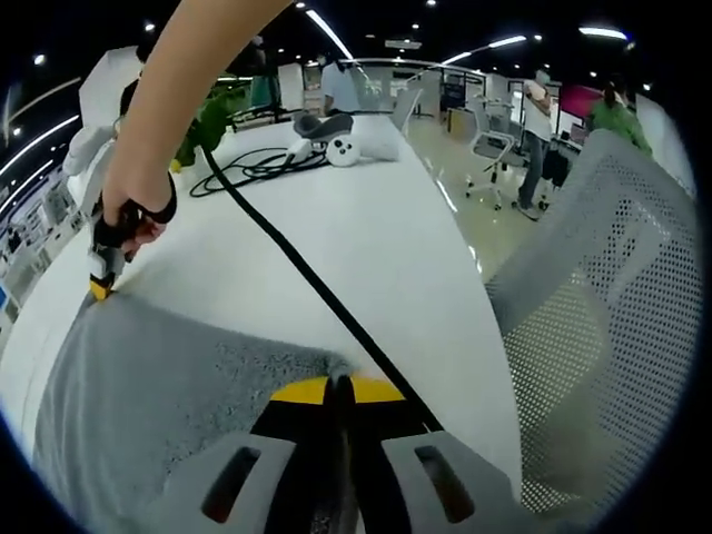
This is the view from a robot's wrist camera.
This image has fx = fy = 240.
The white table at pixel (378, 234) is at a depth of 23cm.
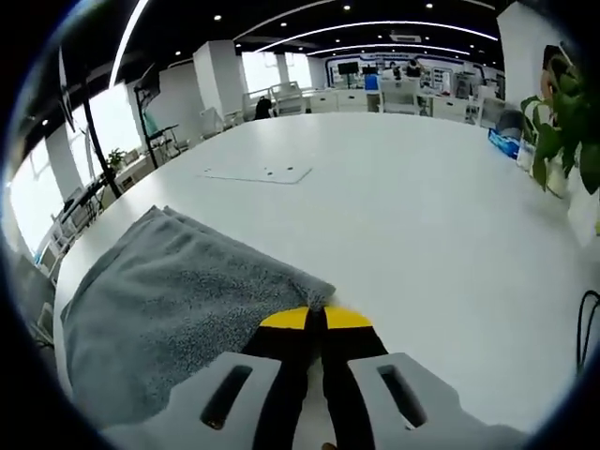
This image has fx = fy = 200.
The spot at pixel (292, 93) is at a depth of 237cm.
